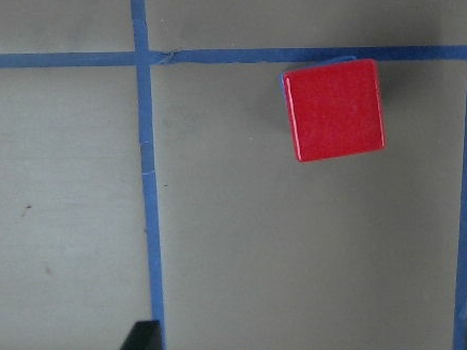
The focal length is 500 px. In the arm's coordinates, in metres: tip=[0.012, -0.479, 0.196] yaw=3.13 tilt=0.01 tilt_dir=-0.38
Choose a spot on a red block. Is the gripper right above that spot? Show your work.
Red block: pixel (333, 97)
Going straight down, the gripper lands at: (293, 195)
Gap right in the image ≈ 0.024 m
Gap up in the image ≈ 0.072 m
Image right, in the arm's axes = (cos(yaw), sin(yaw)) = (cos(3.13), sin(3.13)) = (-1.000, 0.012)
Image up, in the arm's axes = (-sin(yaw), cos(yaw)) = (-0.012, -1.000)
Move = gap right × image right + gap up × image up = 0.024 × (-1.000, 0.012) + 0.072 × (-0.012, -1.000) = (-0.025, -0.072) m
Goal = tip + move = (0.012, -0.479) + (-0.025, -0.072) = (-0.013, -0.551) m
Length of the move = √((-0.025)² + (-0.072)²) = 0.076 m
Lined up (within 0.02 m)? 0.076 ≥ 0.02, so no
